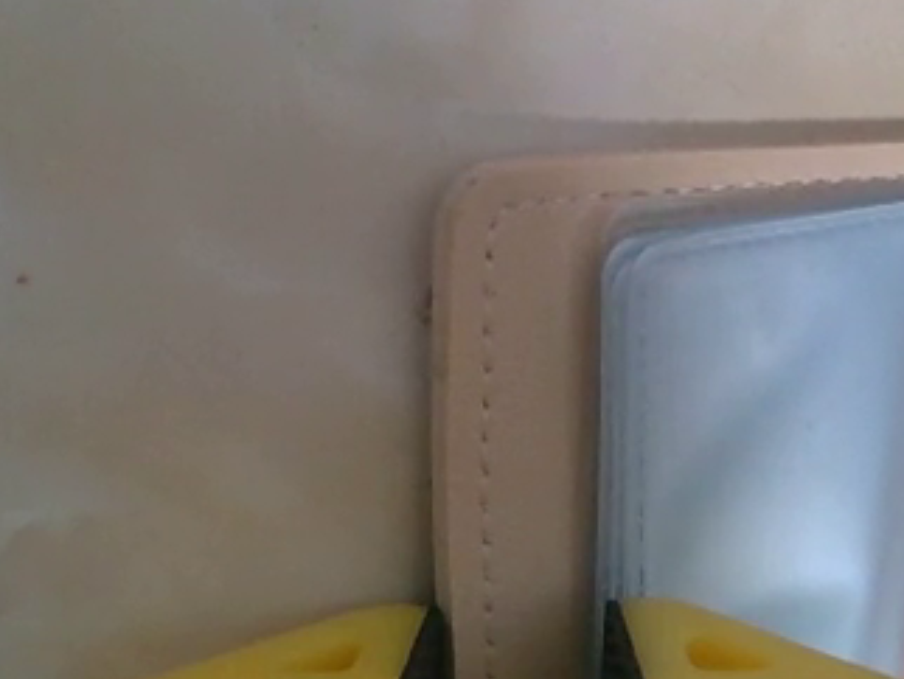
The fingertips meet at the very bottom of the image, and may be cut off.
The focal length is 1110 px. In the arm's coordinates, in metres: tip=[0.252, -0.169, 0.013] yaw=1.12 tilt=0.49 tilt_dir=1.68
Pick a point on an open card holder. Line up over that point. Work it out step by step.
Open card holder: pixel (512, 411)
Spot straight below the gripper: (524, 650)
Gap right in the image ≈ -0.002 m
Gap up in the image ≈ 0.021 m
Image right, in the arm's axes = (cos(yaw), sin(yaw)) = (cos(1.12), sin(1.12)) = (0.436, 0.900)
Image up, in the arm's axes = (-sin(yaw), cos(yaw)) = (-0.900, 0.436)
Move = gap right · image right + gap up · image up = -0.002 · (0.436, 0.900) + 0.021 · (-0.900, 0.436) = (-0.020, 0.007) m
Goal = tip + move = (0.252, -0.169) + (-0.020, 0.007) = (0.232, -0.162) m
Length of the move = √((-0.020)² + 0.007²) = 0.021 m
Lined up already (within 0.02 m)? 0.021 ≥ 0.02, so no
